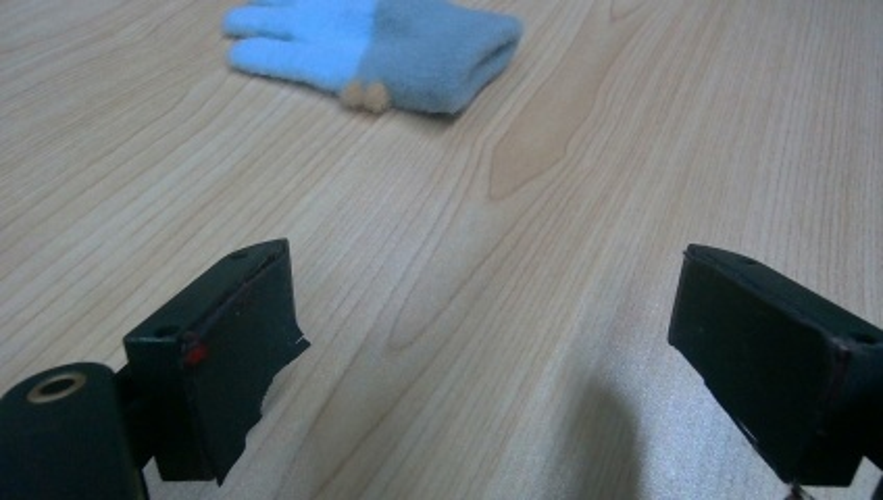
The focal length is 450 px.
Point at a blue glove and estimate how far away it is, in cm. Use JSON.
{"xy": [409, 55], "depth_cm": 16.6}
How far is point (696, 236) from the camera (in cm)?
13.8
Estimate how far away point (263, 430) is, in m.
0.105
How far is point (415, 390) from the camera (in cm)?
11.1
